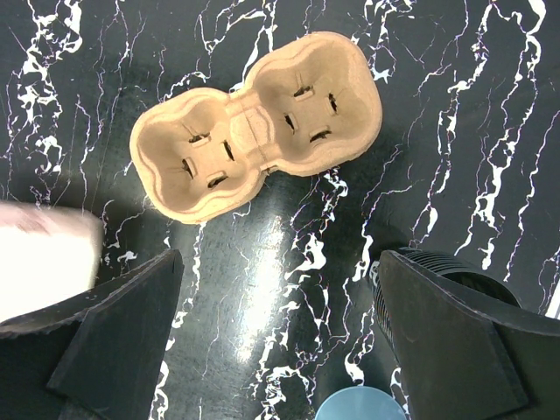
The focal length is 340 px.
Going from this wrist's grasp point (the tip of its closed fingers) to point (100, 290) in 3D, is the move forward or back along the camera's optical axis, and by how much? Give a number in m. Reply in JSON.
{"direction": "back", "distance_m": 0.052}

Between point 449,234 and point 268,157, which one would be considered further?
point 449,234

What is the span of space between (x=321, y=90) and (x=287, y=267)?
18.5cm

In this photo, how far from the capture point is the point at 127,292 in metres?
0.097

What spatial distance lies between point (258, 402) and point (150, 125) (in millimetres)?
321

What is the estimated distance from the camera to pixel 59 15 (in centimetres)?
36.2

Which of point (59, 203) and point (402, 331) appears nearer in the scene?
point (402, 331)

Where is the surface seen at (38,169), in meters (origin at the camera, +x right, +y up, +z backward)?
(-0.274, 0.050, -0.379)

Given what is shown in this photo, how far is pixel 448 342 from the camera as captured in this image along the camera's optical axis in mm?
87

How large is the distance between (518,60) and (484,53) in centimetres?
3.5

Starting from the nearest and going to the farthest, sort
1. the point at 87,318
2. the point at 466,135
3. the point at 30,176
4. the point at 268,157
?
the point at 87,318 < the point at 268,157 < the point at 466,135 < the point at 30,176

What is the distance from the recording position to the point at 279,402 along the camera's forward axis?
0.390 meters

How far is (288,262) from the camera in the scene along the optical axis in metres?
0.374

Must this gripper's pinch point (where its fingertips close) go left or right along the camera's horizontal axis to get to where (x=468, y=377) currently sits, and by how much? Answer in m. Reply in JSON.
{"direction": "right", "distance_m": 0.044}

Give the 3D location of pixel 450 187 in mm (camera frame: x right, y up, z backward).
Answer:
(175, 27, -358)

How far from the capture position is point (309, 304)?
0.378 metres

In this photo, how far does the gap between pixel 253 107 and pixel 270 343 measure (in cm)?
25.4

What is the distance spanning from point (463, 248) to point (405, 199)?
8.1 centimetres

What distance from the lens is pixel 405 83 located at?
351 mm

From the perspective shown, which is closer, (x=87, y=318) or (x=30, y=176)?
(x=87, y=318)

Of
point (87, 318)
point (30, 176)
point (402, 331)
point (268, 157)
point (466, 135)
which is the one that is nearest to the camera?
point (87, 318)

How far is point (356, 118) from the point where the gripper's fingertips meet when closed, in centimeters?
19.3

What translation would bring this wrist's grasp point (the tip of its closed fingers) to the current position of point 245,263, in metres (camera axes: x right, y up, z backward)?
(-0.040, -0.036, -0.228)

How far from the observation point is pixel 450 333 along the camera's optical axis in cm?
8.6

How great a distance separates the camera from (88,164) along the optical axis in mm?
375

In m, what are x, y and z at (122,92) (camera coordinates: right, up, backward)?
(-0.174, 0.131, -0.366)

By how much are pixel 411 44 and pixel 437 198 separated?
0.161m
